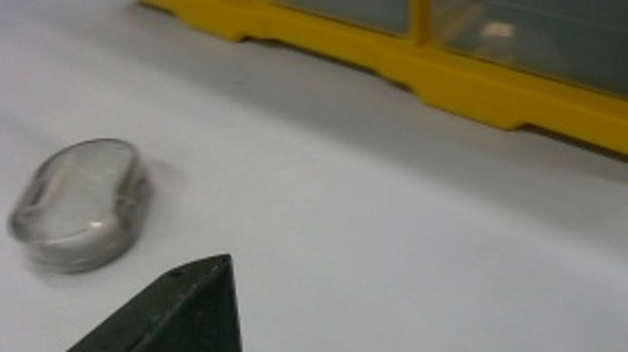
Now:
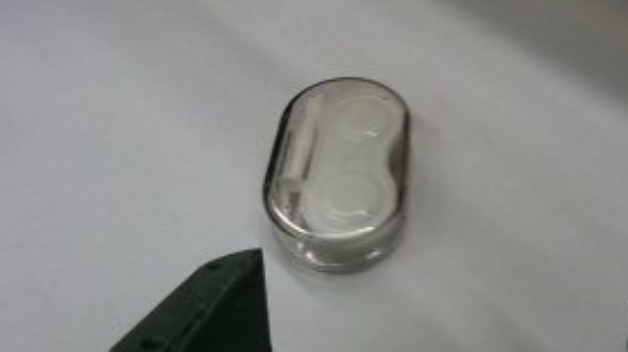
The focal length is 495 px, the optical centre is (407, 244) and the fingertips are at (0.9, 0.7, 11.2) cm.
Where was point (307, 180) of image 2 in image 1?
[51, 208]
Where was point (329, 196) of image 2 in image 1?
[65, 215]
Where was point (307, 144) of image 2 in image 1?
[56, 185]
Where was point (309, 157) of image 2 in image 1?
[56, 193]
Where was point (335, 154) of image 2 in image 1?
[76, 189]
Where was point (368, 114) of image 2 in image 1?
[107, 160]
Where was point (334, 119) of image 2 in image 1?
[81, 166]
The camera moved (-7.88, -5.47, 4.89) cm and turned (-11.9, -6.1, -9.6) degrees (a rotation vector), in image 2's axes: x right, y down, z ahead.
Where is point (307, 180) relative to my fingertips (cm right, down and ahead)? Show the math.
Match in image 1: (51, 208)
Lens distortion: small
Without the rotation = (51, 208) rotated by (11.9, 6.1, 9.6) degrees = (130, 53)
Parallax in x = 130 - 307 = -177 px
Pixels from centre = 130 - 407 = -277 px
Depth = (focal length * move right - pixels from centre * move ahead) / parallax = (495 * (-7.88) - (-277) * 4.89) / (-177) = (-3900.6 - (-1354.53)) / (-177) = -2546.07 / (-177) = 14.4 cm
Right of the camera = (x - centre x) * depth / focal length = (307 - 407) * 14.4 / 495 = -2.9 cm
Down from the camera = (y - centre y) * depth / focal length = (180 - 244) * 14.4 / 495 = -1.9 cm
From the fingertips = (right, down, depth) - fingertips = (-2.9, -1.9, 14.4) - (0.9, 0.7, 11.2) = (-3.8, -2.6, 3.2) cm
Between the fingers? no
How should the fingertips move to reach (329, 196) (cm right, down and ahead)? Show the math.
Match in image 1: (65, 215)
Lens distortion: small
Without the rotation = (65, 215) rotated by (11.9, 6.1, 9.6) degrees = (142, 63)
Parallax in x = 142 - 329 = -187 px
Pixels from centre = 142 - 407 = -265 px
Depth = (focal length * move right - pixels from centre * move ahead) / parallax = (495 * (-7.88) - (-265) * 4.89) / (-187) = (-3900.6 - (-1295.85)) / (-187) = -2604.75 / (-187) = 13.9 cm
Right of the camera = (x - centre x) * depth / focal length = (329 - 407) * 13.9 / 495 = -2.2 cm
Down from the camera = (y - centre y) * depth / focal length = (196 - 244) * 13.9 / 495 = -1.3 cm
From the fingertips = (right, down, depth) - fingertips = (-2.2, -1.3, 13.9) - (0.9, 0.7, 11.2) = (-3.1, -2.0, 2.7) cm
Between the fingers? no
